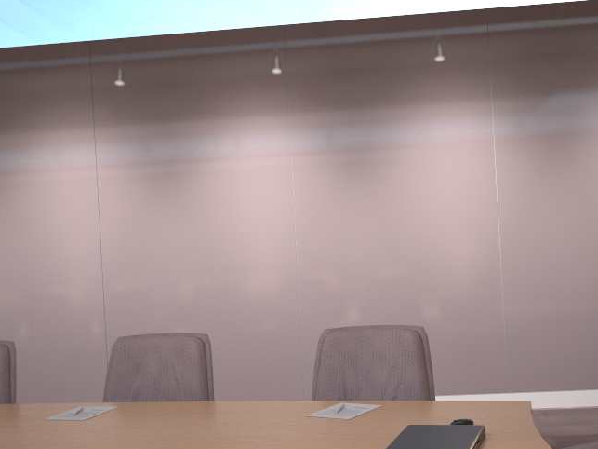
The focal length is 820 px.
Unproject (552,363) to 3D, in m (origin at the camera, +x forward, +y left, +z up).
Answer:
(6.14, -1.91, -1.05)

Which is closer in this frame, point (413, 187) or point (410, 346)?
point (410, 346)

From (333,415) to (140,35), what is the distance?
4957 millimetres

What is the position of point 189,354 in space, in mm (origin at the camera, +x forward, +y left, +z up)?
(3661, 486, -576)

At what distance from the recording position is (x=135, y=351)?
12.3ft

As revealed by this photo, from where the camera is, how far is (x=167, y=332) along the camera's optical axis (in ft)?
21.4

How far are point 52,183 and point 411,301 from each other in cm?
299

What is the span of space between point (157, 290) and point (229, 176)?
3.47ft

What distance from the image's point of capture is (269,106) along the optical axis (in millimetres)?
6444

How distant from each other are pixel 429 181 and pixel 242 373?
207 cm

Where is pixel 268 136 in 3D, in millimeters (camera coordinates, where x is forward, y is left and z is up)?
(6440, 237, 681)

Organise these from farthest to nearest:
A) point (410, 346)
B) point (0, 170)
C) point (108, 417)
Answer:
point (0, 170), point (410, 346), point (108, 417)

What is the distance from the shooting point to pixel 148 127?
6.56 meters

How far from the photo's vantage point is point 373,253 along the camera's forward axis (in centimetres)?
632

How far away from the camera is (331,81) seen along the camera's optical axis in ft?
20.9

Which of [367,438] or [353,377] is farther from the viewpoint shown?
[353,377]

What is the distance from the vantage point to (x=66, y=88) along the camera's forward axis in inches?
262

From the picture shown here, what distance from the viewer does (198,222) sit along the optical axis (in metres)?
6.50

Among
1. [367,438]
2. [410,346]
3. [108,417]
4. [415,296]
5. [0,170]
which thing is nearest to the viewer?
[367,438]

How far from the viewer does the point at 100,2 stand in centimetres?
697

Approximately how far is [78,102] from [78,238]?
3.54 feet

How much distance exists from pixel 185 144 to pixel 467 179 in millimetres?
2204

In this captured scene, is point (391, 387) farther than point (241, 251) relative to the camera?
No
